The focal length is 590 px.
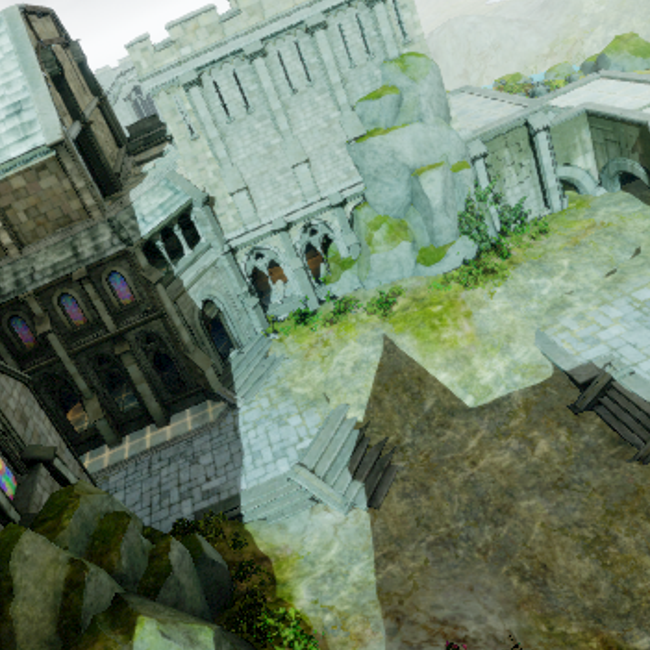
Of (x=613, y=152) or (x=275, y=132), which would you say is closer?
(x=275, y=132)

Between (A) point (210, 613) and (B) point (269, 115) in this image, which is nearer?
(A) point (210, 613)

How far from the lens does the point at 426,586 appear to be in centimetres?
2106

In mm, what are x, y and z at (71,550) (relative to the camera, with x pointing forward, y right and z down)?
(16962, -7244, 6291)

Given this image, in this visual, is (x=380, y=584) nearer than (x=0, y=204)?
Yes

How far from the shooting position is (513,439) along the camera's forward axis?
2450 centimetres

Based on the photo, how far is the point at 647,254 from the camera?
29332 millimetres

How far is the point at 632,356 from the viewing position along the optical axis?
81.3ft

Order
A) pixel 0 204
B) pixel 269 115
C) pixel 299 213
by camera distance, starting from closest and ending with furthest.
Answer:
1. pixel 0 204
2. pixel 269 115
3. pixel 299 213

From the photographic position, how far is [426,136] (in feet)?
96.0

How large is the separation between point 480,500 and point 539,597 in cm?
351

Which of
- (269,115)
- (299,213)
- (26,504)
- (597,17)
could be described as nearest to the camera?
(26,504)

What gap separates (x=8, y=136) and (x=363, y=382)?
19.2m

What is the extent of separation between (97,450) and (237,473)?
28.3ft

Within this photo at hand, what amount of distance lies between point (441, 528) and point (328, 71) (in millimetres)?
20295

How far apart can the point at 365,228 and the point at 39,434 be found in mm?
18509

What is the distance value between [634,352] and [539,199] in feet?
39.6

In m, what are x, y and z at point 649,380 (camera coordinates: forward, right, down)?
(23.66, 11.23, 1.69)

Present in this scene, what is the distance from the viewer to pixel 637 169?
31087mm

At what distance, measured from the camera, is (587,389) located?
968 inches

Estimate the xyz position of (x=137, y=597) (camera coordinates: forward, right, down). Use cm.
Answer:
(1705, -528, 738)

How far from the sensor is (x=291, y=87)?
30970 mm

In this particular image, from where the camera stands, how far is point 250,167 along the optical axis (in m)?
29.2
